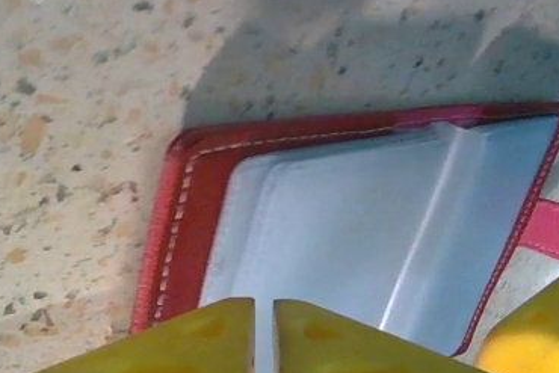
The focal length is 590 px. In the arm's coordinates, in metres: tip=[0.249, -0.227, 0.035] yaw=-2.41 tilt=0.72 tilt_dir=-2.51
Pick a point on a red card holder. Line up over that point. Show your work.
Red card holder: at (203, 156)
Where the gripper would land: (195, 264)
Offset right in the image ≈ 0.004 m
Offset up in the image ≈ 0.022 m
Image right, in the arm's axes = (cos(yaw), sin(yaw)) = (cos(-2.41), sin(-2.41)) = (-0.744, -0.668)
Image up, in the arm's axes = (-sin(yaw), cos(yaw)) = (0.668, -0.744)
Move = offset right · image right + offset up · image up = 0.004 · (-0.744, -0.668) + 0.022 · (0.668, -0.744) = (0.012, -0.019) m
New position = tip + move = (0.249, -0.227) + (0.012, -0.019) = (0.261, -0.246) m
Distance to move = √(0.012² + (-0.019)²) = 0.022 m
Already lined up (within 0.02 m)? 0.022 ≥ 0.02, so no
